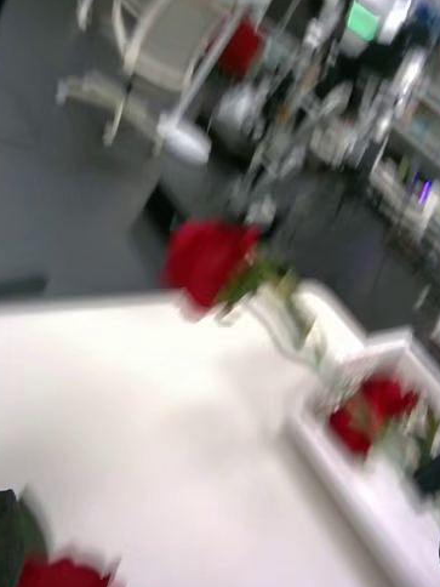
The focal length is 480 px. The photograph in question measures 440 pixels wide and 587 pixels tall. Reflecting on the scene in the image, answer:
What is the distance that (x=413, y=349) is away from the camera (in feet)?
2.40

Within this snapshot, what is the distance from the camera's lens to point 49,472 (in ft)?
1.33

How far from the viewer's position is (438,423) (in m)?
0.70

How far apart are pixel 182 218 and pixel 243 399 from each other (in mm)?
1701

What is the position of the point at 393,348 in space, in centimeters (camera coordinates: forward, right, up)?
(68.0, 24.9, -7.9)

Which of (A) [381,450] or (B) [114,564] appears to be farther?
(A) [381,450]

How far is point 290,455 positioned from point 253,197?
1.96 m

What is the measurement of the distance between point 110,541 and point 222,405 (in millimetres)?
222

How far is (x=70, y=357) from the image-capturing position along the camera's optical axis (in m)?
0.50

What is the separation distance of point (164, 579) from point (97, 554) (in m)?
0.06

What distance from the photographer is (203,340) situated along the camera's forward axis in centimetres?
66.0

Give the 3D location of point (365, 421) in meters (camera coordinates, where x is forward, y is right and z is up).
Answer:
(0.617, 0.188, -0.165)

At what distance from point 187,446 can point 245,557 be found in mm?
117

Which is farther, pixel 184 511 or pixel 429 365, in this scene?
pixel 429 365

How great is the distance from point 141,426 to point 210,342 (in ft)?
0.65

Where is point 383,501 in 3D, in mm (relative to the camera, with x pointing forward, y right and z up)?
(619, 212, -269)

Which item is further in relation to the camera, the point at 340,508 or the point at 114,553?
the point at 340,508

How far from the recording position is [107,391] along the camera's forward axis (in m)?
0.50

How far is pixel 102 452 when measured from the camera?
445mm

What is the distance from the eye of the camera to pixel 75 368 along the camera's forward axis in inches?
19.61

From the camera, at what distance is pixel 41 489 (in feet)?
1.28
